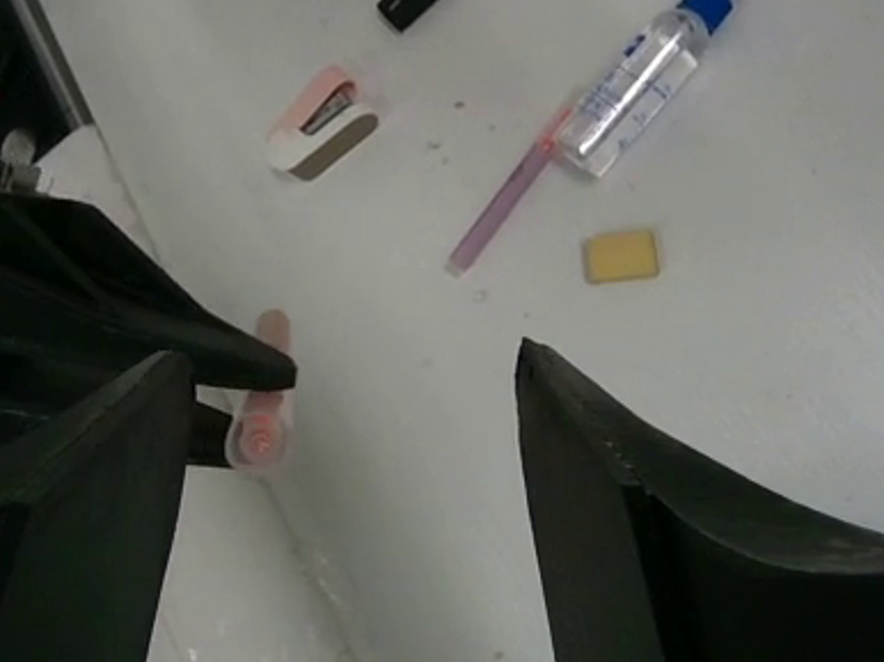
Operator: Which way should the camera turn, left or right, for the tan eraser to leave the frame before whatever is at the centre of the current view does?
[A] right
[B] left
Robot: B
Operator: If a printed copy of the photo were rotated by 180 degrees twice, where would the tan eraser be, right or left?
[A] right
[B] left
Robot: A
